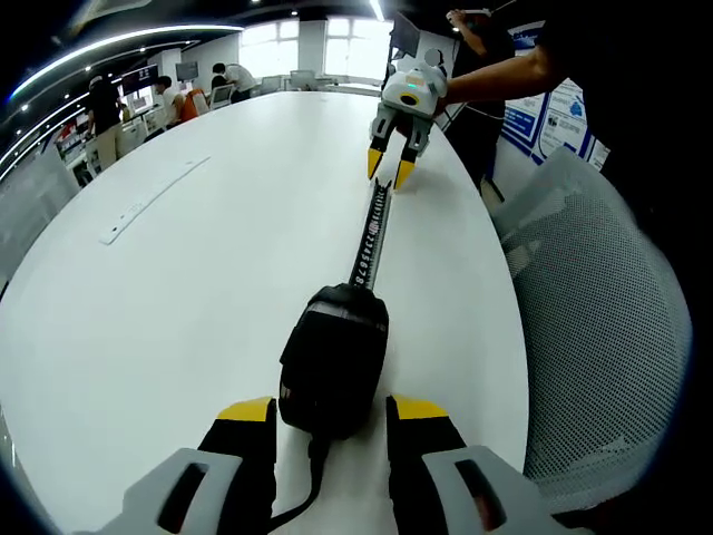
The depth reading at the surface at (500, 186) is 196.0 cm.
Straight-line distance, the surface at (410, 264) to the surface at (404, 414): 18.1 cm.
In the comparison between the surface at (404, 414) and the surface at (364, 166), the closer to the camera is the surface at (404, 414).
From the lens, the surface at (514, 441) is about 13.2 cm away.
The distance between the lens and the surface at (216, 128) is 59.1 cm.
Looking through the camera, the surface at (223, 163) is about 39.1 cm away.
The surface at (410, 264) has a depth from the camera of 24.5 cm.
